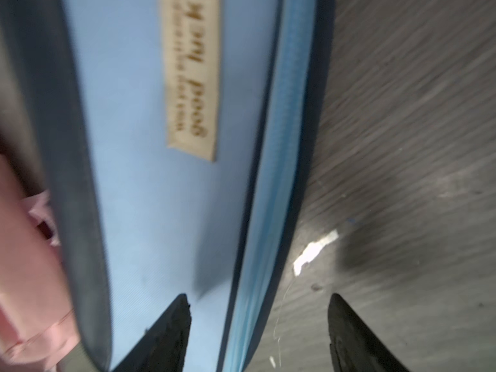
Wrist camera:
What is the forward (approach-axis) distance from the jaw tips to the pink student bag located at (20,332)?
[1] 48 mm
[2] 27 mm
-> 1
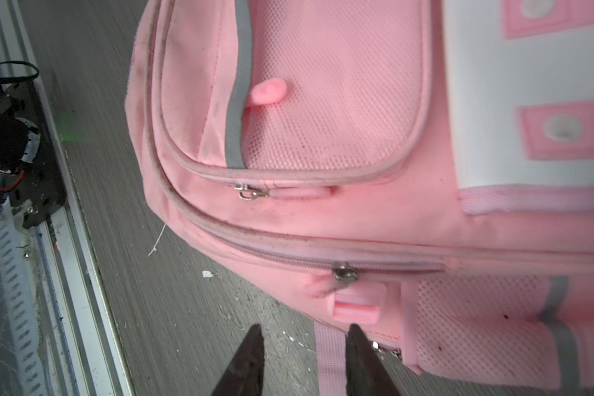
What is the forward (approach-axis) distance from the jaw tips to the bag located at (475,219)?
[1] 34 mm
[2] 70 mm
-> 1
